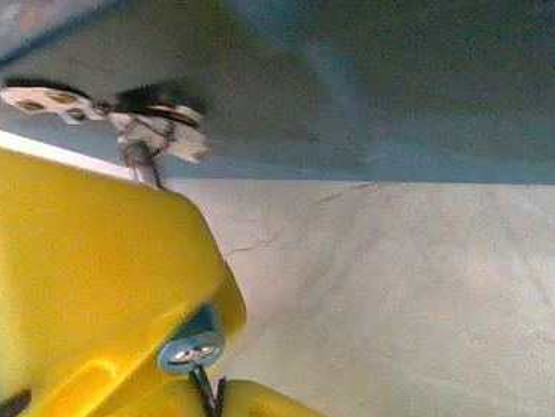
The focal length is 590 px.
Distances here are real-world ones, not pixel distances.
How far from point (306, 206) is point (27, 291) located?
3.18 inches

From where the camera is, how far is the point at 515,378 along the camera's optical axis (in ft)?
0.311

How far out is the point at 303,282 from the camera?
0.132 metres

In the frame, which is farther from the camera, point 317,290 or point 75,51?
point 317,290

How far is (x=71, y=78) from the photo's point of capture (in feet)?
0.275

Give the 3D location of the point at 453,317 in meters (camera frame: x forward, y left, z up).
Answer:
(0.104, -0.029, -0.018)

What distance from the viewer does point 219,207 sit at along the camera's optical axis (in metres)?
0.162

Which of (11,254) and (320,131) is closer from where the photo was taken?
(11,254)

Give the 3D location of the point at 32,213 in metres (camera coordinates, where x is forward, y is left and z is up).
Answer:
(0.071, 0.031, -0.001)

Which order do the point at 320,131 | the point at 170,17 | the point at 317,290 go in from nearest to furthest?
1. the point at 170,17
2. the point at 320,131
3. the point at 317,290

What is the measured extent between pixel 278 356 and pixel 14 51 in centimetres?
8.5

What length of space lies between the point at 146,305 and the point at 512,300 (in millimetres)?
58

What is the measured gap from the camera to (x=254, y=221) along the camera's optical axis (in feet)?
0.491

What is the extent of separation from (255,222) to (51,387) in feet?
0.294

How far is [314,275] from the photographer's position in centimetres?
13.0

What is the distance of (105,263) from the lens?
0.074 m

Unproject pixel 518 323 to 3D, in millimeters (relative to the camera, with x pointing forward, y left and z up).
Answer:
(96, -37, -18)

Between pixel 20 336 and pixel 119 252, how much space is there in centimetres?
1.8

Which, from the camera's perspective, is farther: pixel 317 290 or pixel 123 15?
pixel 317 290

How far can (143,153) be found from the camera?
104mm

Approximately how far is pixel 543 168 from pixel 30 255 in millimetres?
73

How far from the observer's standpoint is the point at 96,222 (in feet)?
0.251

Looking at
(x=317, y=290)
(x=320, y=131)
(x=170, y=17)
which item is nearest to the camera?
(x=170, y=17)
